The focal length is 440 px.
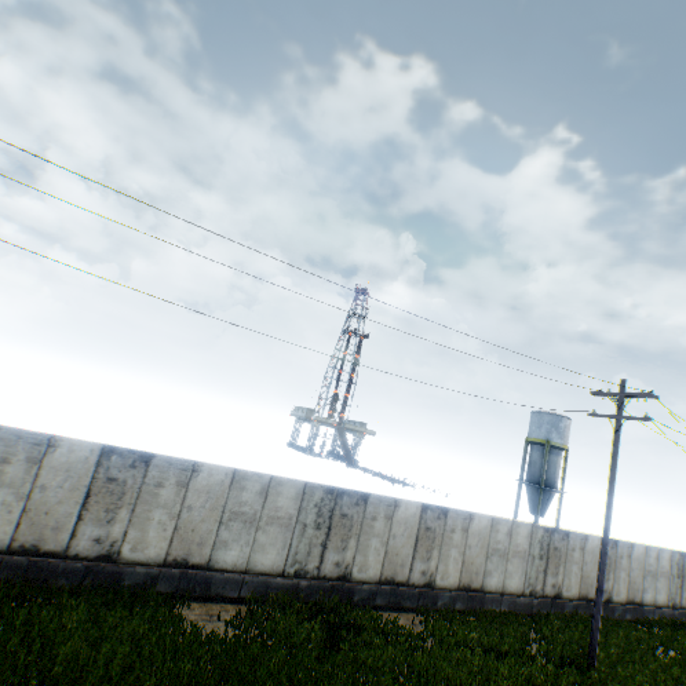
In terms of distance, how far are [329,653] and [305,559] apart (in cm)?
364

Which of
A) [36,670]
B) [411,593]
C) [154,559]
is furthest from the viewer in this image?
[411,593]

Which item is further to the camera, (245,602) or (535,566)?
(535,566)

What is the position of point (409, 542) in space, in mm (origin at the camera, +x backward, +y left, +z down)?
(-16398, -2546, 7489)

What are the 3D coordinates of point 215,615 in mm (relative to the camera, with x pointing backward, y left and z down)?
(-12660, 3503, 7662)

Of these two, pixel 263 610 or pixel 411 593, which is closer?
pixel 263 610

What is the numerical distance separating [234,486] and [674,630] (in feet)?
73.4

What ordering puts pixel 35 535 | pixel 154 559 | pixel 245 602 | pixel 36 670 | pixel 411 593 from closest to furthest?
pixel 36 670
pixel 35 535
pixel 154 559
pixel 245 602
pixel 411 593

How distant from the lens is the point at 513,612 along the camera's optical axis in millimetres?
18048

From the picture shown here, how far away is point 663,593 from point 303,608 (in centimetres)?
2108

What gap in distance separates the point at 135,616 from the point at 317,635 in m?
4.48

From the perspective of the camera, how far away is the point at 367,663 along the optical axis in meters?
11.1

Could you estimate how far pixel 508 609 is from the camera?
1812 cm

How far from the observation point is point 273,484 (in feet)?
47.3

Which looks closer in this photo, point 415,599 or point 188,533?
point 188,533

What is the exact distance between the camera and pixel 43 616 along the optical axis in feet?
32.7

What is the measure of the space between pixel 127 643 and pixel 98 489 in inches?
162

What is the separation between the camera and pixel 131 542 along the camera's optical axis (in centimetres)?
1265

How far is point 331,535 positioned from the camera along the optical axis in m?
15.1

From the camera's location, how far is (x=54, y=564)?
11862mm

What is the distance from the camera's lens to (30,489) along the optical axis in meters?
11.8

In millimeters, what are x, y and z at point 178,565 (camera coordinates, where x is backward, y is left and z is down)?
(-13091, 4682, 6472)

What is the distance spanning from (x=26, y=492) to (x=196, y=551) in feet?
15.3
